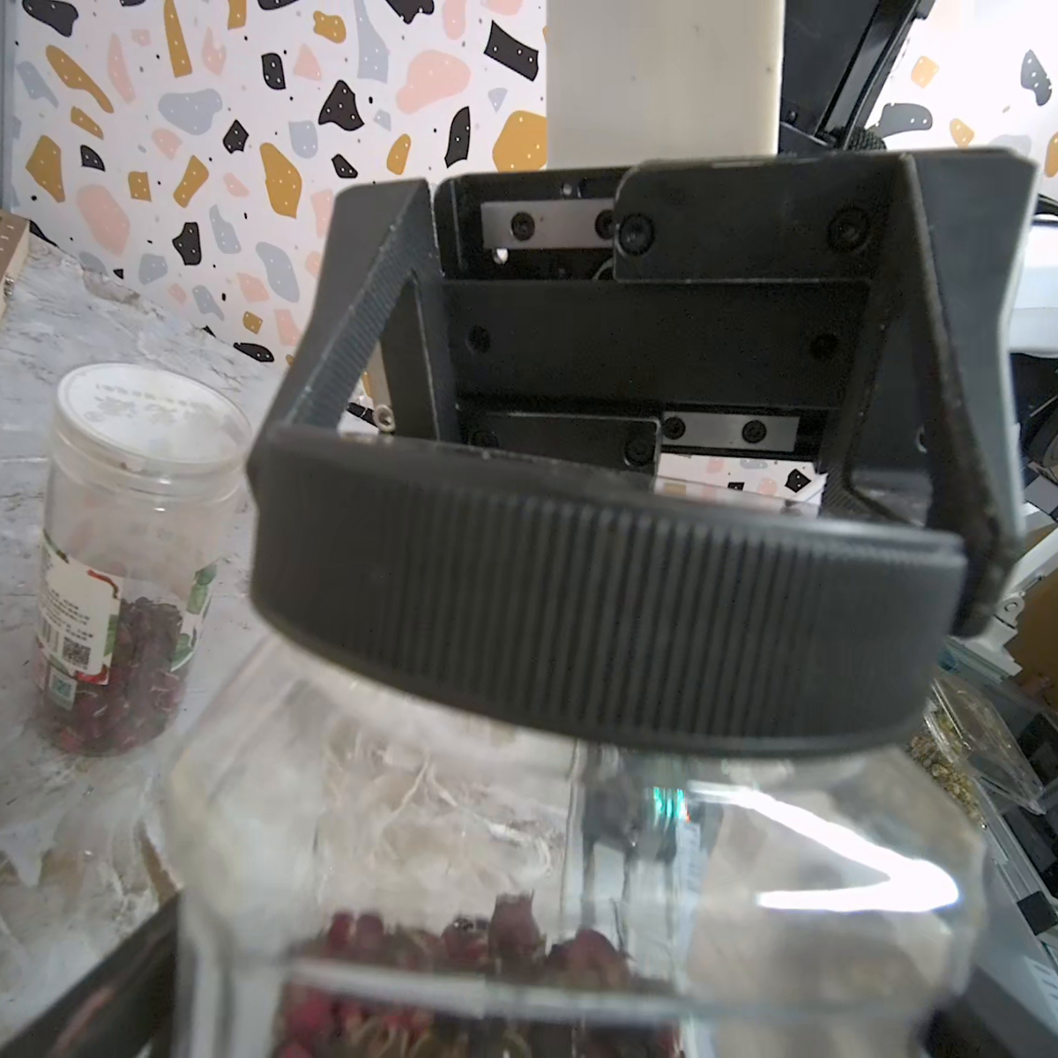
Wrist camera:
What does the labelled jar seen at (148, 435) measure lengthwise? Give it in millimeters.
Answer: About 173 millimetres
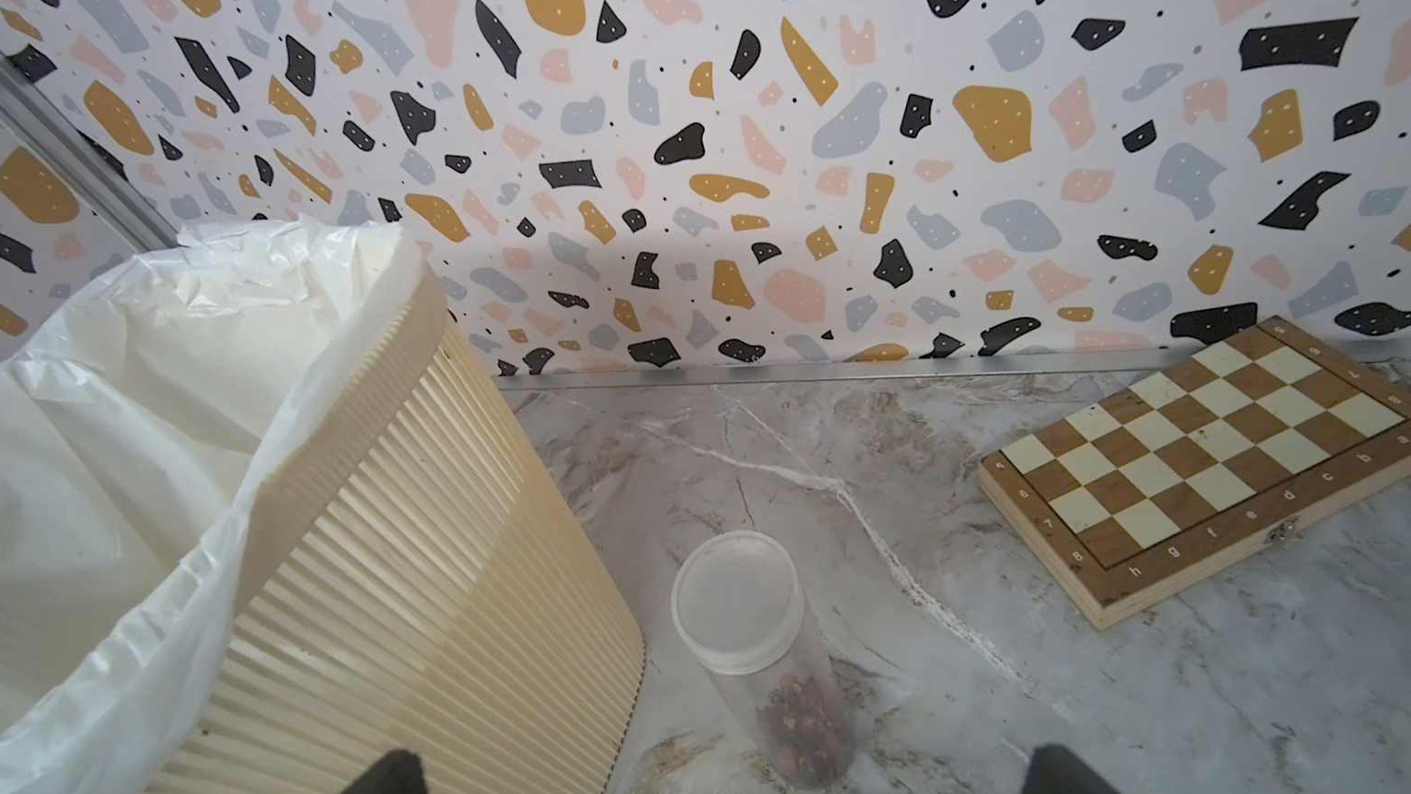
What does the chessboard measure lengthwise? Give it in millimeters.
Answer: About 241 millimetres
